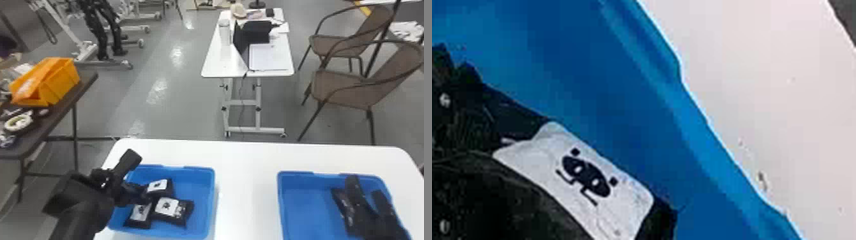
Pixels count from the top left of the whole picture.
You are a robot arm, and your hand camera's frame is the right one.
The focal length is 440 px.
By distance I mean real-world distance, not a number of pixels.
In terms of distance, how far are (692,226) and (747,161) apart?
0.249 ft

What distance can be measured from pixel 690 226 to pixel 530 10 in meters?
0.148

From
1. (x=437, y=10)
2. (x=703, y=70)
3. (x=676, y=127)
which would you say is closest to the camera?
(x=676, y=127)

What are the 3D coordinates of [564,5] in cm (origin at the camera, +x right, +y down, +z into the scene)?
(-3.8, -5.4, 21.5)

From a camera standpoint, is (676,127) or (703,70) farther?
(703,70)

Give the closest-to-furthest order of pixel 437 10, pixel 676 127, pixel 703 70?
pixel 676 127 < pixel 437 10 < pixel 703 70

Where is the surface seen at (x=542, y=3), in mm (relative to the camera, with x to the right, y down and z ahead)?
(-51, -58, 227)

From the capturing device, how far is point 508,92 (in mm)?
248

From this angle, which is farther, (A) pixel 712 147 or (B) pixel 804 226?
(B) pixel 804 226

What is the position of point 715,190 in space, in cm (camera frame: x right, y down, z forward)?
(3.5, 3.5, 21.4)

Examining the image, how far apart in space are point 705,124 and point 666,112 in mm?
20

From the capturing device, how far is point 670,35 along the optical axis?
29.6 cm

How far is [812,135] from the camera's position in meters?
0.329

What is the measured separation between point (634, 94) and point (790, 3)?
0.599 feet

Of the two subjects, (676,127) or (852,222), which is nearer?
(676,127)

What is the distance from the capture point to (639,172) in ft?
0.835

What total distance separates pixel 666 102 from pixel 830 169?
18.7 centimetres

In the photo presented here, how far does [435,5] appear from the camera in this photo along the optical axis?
22.7 cm

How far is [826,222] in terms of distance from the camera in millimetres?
321

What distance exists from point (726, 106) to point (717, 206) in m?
0.100

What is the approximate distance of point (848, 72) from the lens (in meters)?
0.352

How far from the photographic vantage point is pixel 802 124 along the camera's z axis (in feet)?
1.070

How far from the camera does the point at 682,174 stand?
22.4 cm
